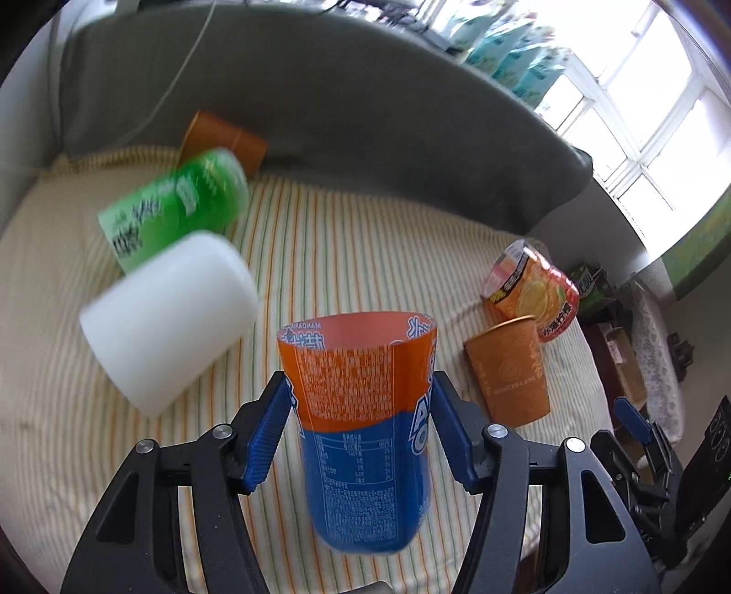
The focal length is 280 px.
How far is the orange-and-blue cup at pixel (366,424) from me, looking through this camera?

The orange-and-blue cup at pixel (366,424) sits about 3.1 inches away.

From the camera, how far is the spot at pixel (561,236)?

19.6 inches, roughly.

Is it the case that the spot at pixel (407,74) lies farther from the camera than the spot at pixel (595,234)?

no

How far would I have to move to get from the spot at pixel (595,234) to the orange-and-blue cup at pixel (366,424) in a straight line?

Straight line: 28.6 inches.

What depth does the camera see the spot at pixel (562,269) at?

Estimated at 24.1 inches.

Please tell me the depth of the spot at pixel (330,439) as seen from the camera.

About 3.3 inches from the camera.

does the spot at pixel (493,143) sit closer to the lens than the spot at pixel (408,86) does

no

What is the distance between the spot at pixel (561,236) and the spot at pixel (562,269), measured point to point?

~6.3 inches

